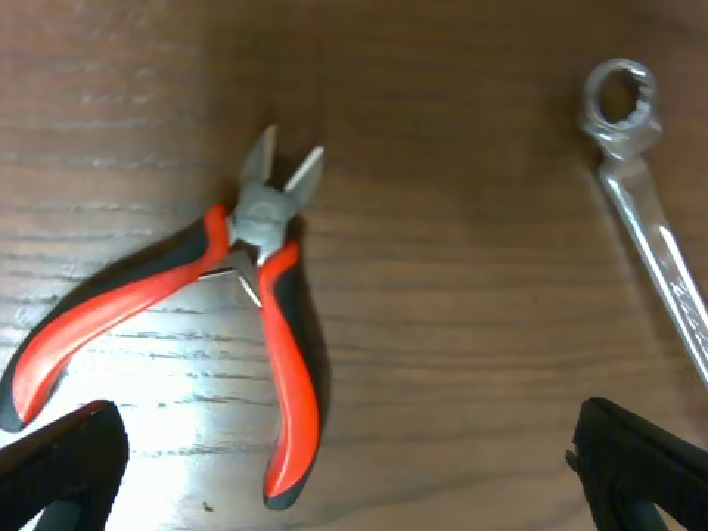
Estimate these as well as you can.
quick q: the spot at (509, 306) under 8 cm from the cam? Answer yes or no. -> No
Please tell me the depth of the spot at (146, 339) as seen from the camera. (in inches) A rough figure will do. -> 5
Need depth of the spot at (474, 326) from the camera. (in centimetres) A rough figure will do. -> 15
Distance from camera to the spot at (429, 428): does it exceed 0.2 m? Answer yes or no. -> No
